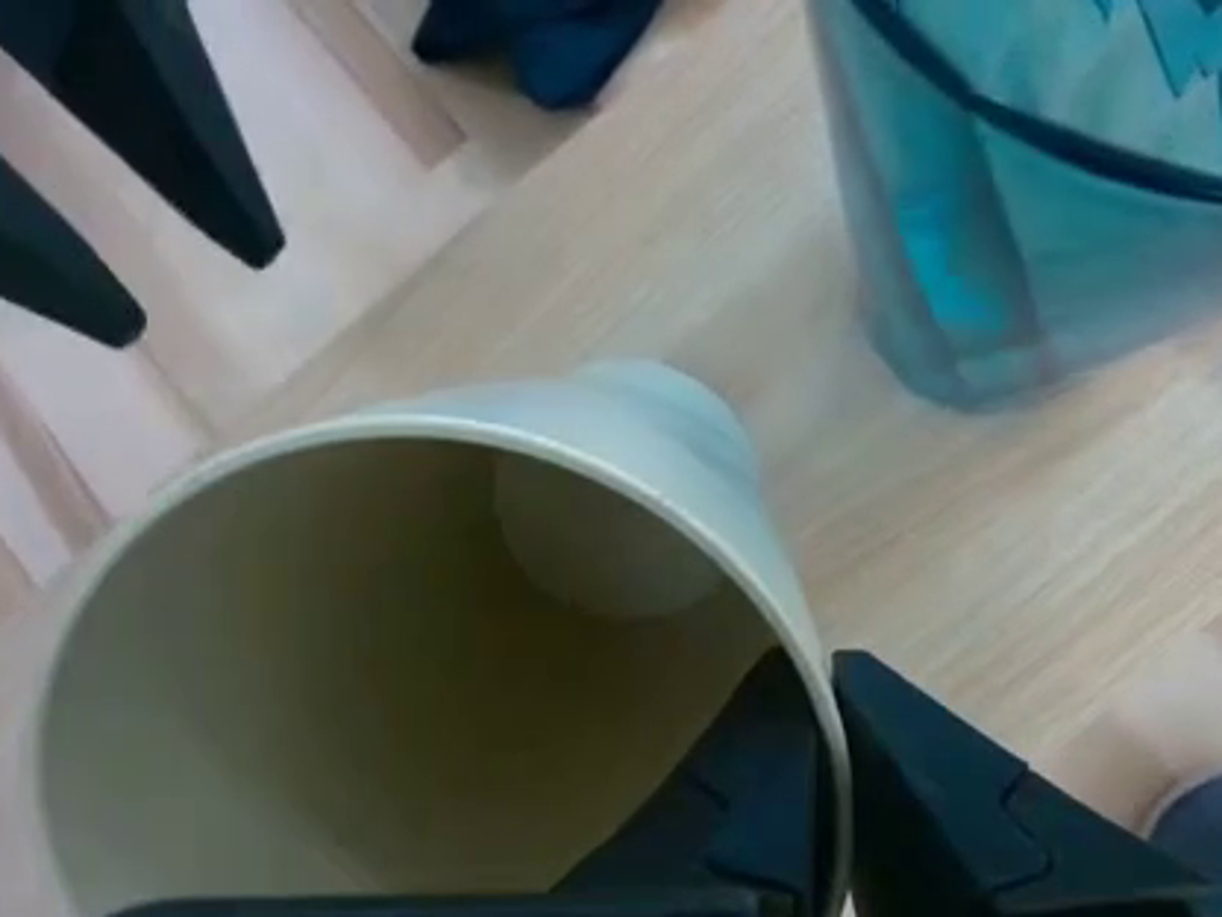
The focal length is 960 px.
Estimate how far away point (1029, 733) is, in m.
0.23
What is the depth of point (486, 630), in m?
0.17
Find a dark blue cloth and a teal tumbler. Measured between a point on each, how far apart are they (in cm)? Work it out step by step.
Dark blue cloth: pixel (559, 54), depth: about 38.3 cm
Teal tumbler: pixel (1082, 260), depth: about 9.5 cm
Offset in the image plane: about 19.8 cm
Depth offset = 38.3 - 9.5 = 28.8 cm
Straight-line distance = sqrt(offset in the image plane^2 + depth offset^2) = sqrt(19.8^2 + 28.8^2) = 34.9 cm
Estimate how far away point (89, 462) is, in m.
0.40
